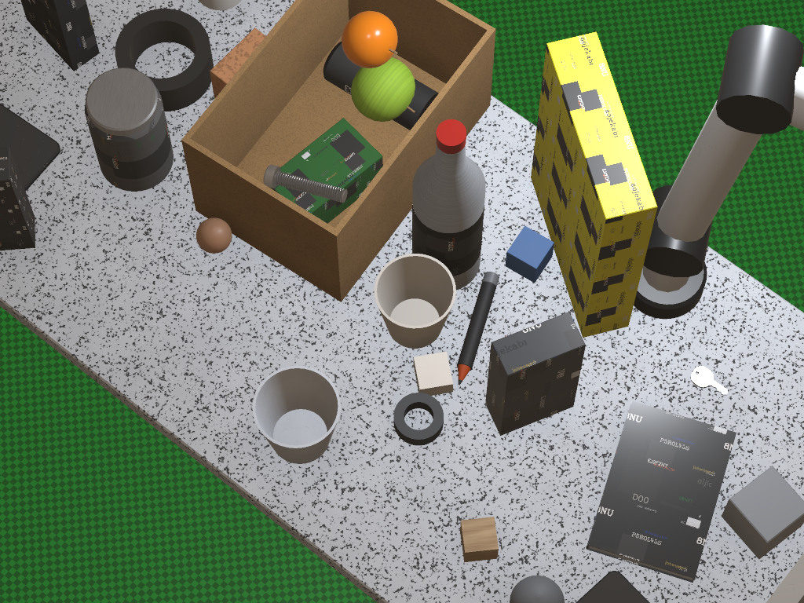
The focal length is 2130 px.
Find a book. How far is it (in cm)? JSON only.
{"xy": [661, 491], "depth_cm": 225.6}
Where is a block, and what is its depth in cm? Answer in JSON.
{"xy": [433, 374], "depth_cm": 230.1}
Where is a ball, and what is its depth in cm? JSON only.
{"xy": [213, 235], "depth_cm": 235.2}
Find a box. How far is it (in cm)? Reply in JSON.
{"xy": [333, 167], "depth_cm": 236.1}
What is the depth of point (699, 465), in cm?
226.7
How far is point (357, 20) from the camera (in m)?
2.306
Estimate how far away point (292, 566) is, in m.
3.203
